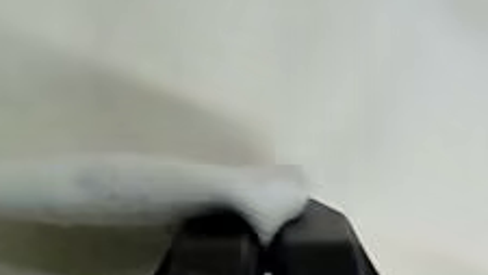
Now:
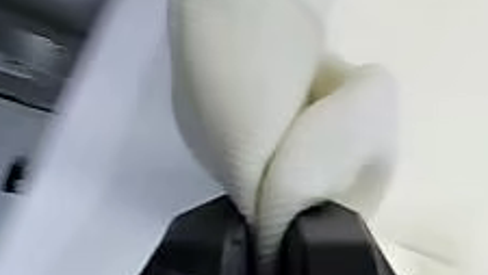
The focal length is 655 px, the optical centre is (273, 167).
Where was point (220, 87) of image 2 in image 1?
moved
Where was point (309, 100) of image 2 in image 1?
moved
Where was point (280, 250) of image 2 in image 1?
on the gripper
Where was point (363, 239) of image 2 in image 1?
on the gripper
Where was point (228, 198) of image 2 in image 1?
on the gripper
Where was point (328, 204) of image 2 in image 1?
on the gripper
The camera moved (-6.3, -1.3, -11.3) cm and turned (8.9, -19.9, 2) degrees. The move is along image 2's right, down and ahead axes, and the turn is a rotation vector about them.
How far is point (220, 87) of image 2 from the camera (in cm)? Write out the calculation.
Match in image 1: it moved, so can't triangulate
Depth by eye ≈ 8.8 cm
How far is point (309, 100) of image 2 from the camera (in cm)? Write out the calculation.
Match in image 1: it moved, so can't triangulate
Depth by eye ≈ 9.5 cm
